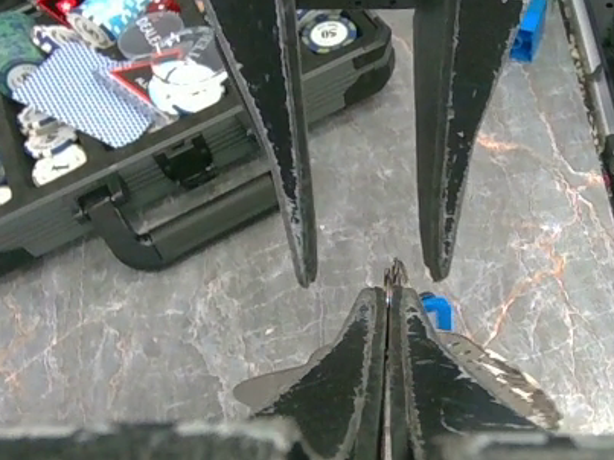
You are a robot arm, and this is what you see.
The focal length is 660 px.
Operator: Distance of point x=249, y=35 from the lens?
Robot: That's 0.132 m.
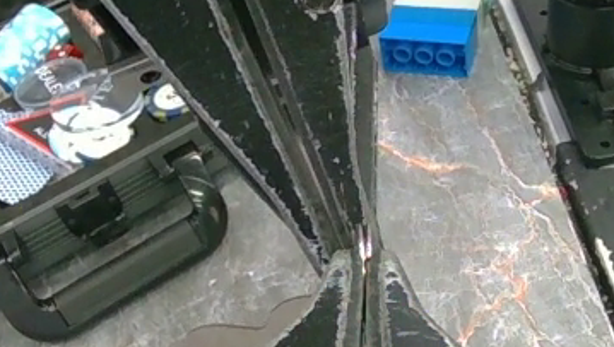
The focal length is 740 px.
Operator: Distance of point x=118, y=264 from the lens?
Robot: That's 0.443 m.
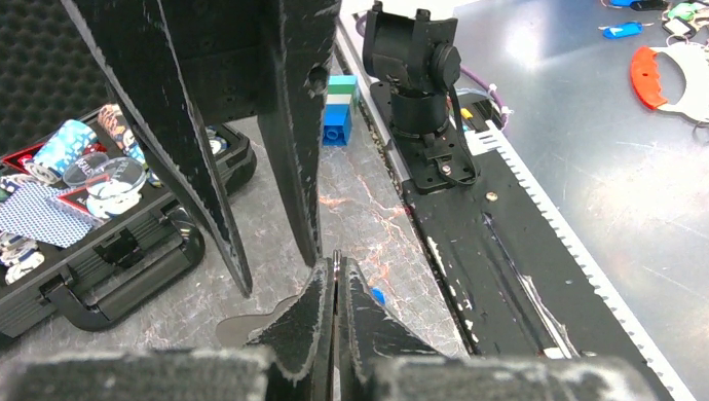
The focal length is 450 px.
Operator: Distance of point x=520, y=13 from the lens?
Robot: That's 0.661 m.
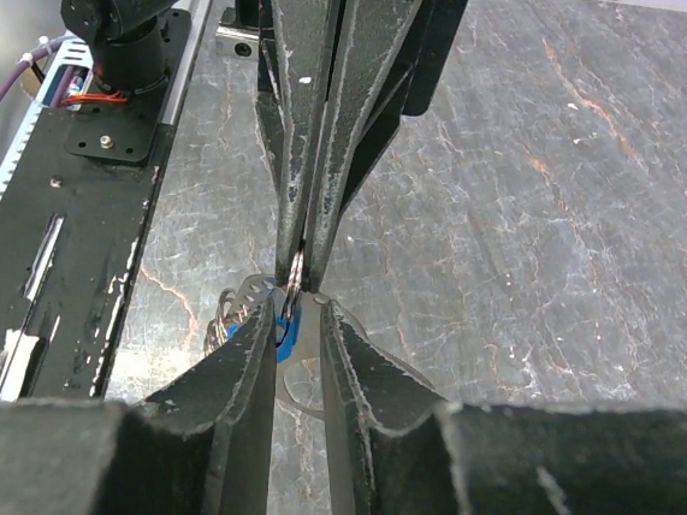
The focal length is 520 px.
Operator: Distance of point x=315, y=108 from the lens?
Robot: That's 0.132 m.
